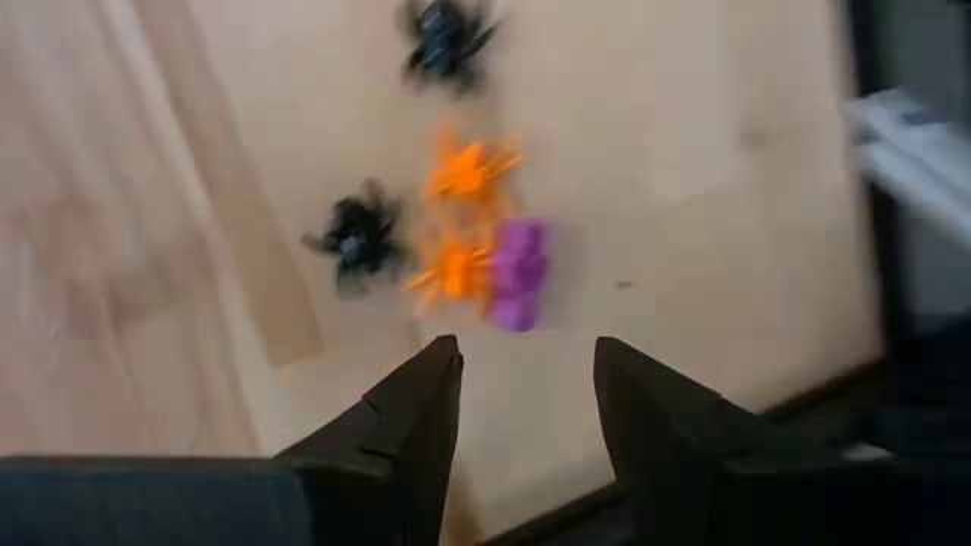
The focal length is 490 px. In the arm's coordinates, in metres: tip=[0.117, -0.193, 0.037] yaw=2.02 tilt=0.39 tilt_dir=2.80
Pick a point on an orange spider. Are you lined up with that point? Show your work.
Orange spider: pixel (460, 275)
Spot straight below the gripper: (474, 322)
Offset right in the image ~ -0.006 m
Offset up in the image ~ 0.016 m
Image right, in the arm's axes = (cos(yaw), sin(yaw)) = (cos(2.02), sin(2.02)) = (-0.434, 0.901)
Image up, in the arm's axes = (-sin(yaw), cos(yaw)) = (-0.901, -0.434)
Move = offset right * image right + offset up * image up = -0.006 * (-0.434, 0.901) + 0.016 * (-0.901, -0.434) = (-0.012, -0.012) m
Goal = tip + move = (0.117, -0.193) + (-0.012, -0.012) = (0.105, -0.205) m
Distance to move = sqrt((-0.012)**2 + (-0.012)**2) = 0.017 m
Lined up (within 0.02 m)? 0.017 < 0.02, so yes
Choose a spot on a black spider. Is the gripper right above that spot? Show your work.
Black spider: pixel (446, 31)
Spot straight below the gripper: (474, 322)
Offset right in the image ~ -0.009 m
Offset up in the image ~ 0.089 m
Image right, in the arm's axes = (cos(yaw), sin(yaw)) = (cos(2.02), sin(2.02)) = (-0.434, 0.901)
Image up, in the arm's axes = (-sin(yaw), cos(yaw)) = (-0.901, -0.434)
Move = offset right * image right + offset up * image up = -0.009 * (-0.434, 0.901) + 0.089 * (-0.901, -0.434) = (-0.076, -0.047) m
Goal = tip + move = (0.117, -0.193) + (-0.076, -0.047) = (0.041, -0.240) m
Distance to move = sqrt((-0.076)**2 + (-0.047)**2) = 0.089 m
Lined up (within 0.02 m)? 0.089 >= 0.02, so no
